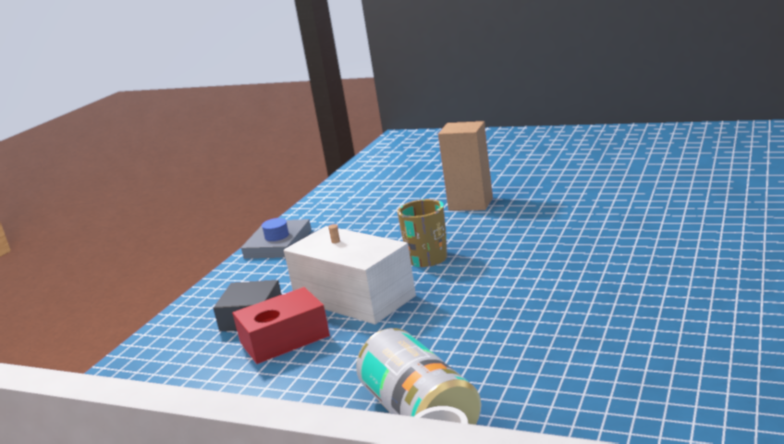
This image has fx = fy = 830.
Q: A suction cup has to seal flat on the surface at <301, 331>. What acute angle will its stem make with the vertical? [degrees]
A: 90
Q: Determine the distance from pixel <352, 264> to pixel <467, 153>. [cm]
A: 32
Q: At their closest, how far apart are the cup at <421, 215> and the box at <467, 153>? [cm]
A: 13
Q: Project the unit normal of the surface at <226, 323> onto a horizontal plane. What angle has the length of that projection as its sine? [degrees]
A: 90
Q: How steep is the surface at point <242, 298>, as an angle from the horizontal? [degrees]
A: 0
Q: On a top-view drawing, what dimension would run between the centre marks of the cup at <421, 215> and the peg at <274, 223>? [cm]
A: 23
